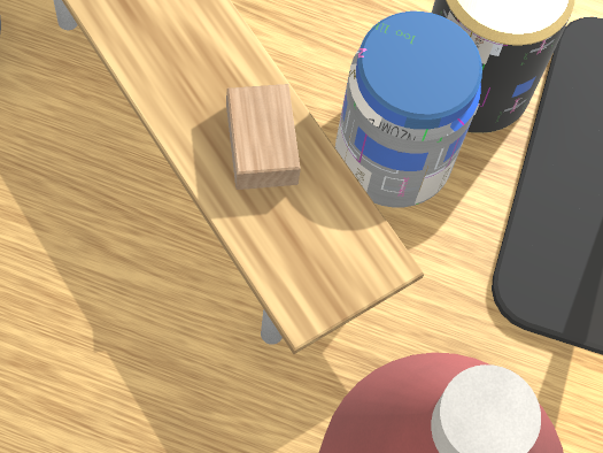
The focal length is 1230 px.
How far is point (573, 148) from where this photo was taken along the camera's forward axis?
29.06 inches

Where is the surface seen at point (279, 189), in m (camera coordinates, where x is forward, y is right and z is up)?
(0.658, -0.012, 0.020)

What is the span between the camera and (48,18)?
0.761 meters

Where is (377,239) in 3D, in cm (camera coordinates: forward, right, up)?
(65.0, 4.0, -0.7)

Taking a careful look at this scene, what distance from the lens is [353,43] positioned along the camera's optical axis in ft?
2.524

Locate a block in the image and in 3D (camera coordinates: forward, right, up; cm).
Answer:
(262, 137), at (64.6, -2.0, 4.7)

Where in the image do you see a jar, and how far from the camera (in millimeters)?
(409, 106), 627 millimeters

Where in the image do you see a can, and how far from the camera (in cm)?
(507,16), 65.3 cm

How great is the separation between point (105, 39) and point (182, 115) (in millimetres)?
64

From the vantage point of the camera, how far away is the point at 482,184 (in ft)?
2.413

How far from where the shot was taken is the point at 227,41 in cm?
69.2

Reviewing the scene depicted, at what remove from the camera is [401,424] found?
39.1 cm

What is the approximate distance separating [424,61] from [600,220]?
16.2 centimetres

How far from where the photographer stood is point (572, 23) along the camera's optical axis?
30.50 inches

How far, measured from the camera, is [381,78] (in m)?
0.632
